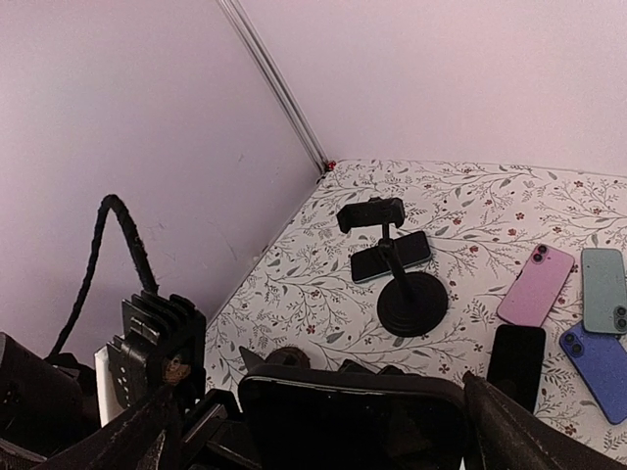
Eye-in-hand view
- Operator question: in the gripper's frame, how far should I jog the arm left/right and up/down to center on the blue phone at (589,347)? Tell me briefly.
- Shift 0.348 m right and 0.174 m down.
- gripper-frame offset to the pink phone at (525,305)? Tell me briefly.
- Shift 0.293 m right, 0.172 m down and 0.250 m forward.
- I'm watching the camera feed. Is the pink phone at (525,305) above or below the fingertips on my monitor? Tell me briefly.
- The pink phone at (525,305) appears above the fingertips in the image.
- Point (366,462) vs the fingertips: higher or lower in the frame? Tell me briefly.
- Point (366,462) is lower in the frame.
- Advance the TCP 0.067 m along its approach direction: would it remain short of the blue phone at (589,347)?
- Yes.
